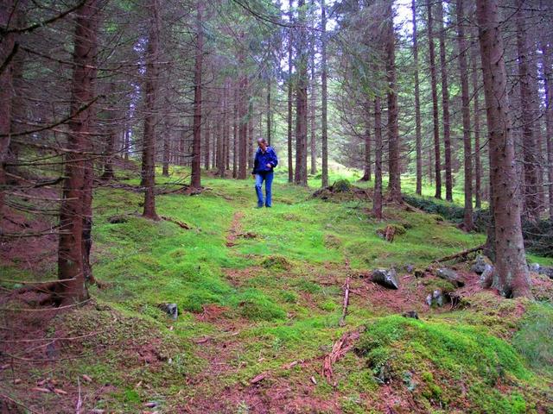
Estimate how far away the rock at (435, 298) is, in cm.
592.2
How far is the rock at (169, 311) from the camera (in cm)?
461.3
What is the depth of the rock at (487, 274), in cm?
586.3
